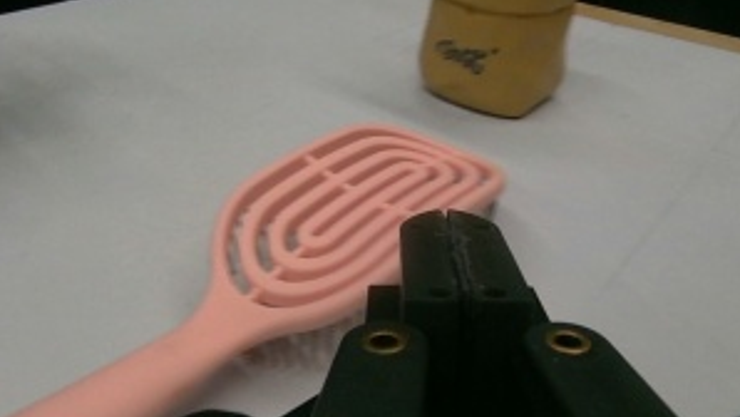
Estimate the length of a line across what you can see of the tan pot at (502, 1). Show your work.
Actual size ≈ 7.4 cm
Opposite edges: (430, 12), (564, 38)
Apparent size = √((564 − 430)² + (38 − 12)²) = 136 px
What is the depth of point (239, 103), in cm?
32.2
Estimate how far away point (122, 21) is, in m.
0.43
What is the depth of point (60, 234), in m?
0.23
